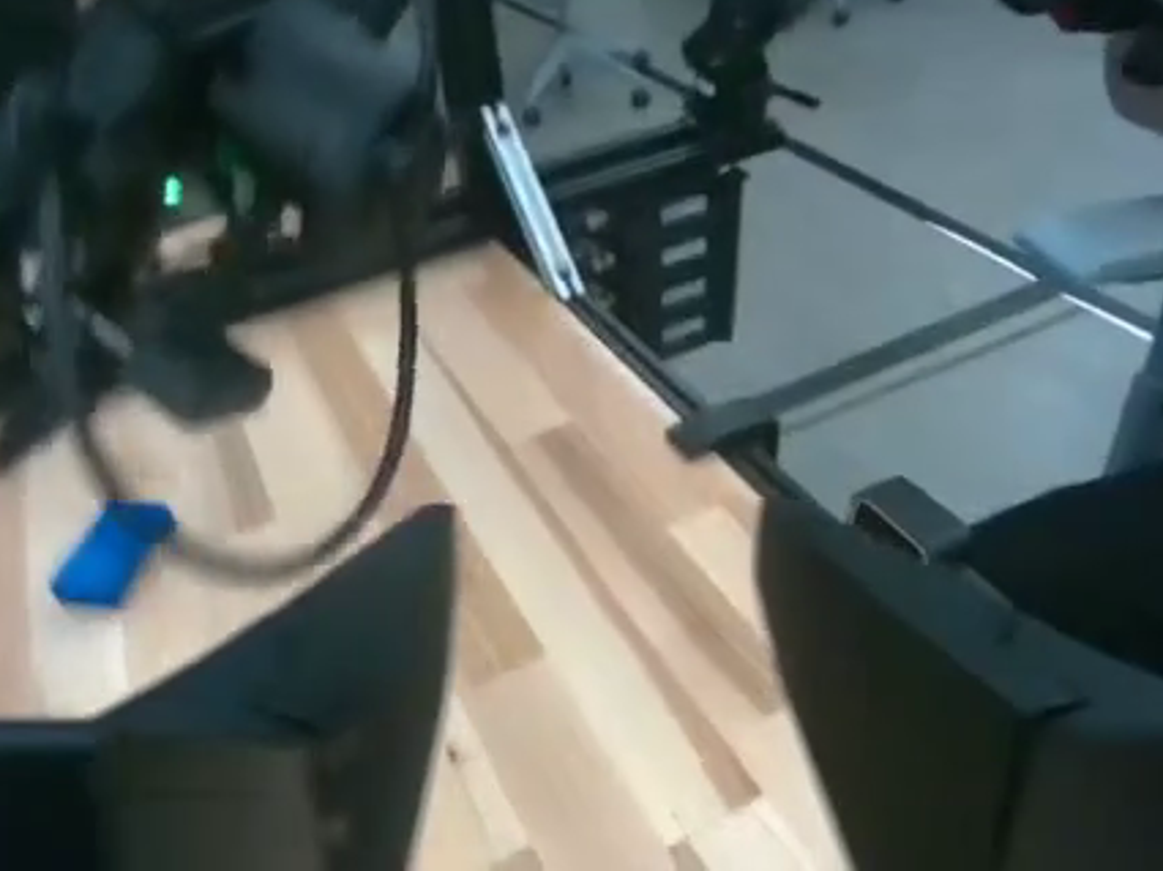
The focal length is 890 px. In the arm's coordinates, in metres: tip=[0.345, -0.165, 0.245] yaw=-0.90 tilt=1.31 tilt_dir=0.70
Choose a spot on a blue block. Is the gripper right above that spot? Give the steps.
Blue block: at (135, 525)
Going straight down, the gripper lands: below the image
Offset right in the image ≈ -0.258 m
Offset up in the image ≈ 0.271 m
Image right, in the arm's axes = (cos(yaw), sin(yaw)) = (cos(-0.90), sin(-0.90)) = (0.622, -0.783)
Image up, in the arm's axes = (-sin(yaw), cos(yaw)) = (0.783, 0.622)
Move = offset right × image right + offset up × image up = -0.258 × (0.622, -0.783) + 0.271 × (0.783, 0.622) = (0.052, 0.371) m
New position = tip + move = (0.345, -0.165) + (0.052, 0.371) = (0.397, 0.206) m
Length of the move = √(0.052² + 0.371²) = 0.375 m
Lined up (within 0.02 m)? 0.375 ≥ 0.02, so no
